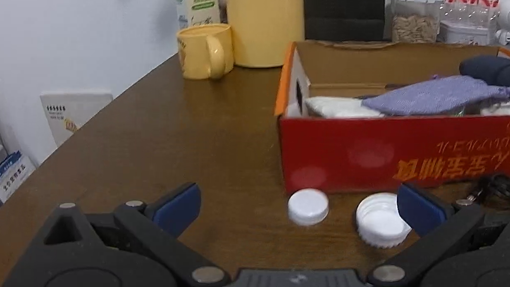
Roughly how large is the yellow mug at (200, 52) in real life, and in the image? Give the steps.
Physical span ~ 9.3 cm
Edge pixels: (178, 55), (232, 49)
Span in pixels = sqrt((232 - 178)**2 + (55 - 49)**2) = 54 px
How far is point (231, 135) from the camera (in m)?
0.336
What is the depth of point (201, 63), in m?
0.485
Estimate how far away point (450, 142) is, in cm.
21.5
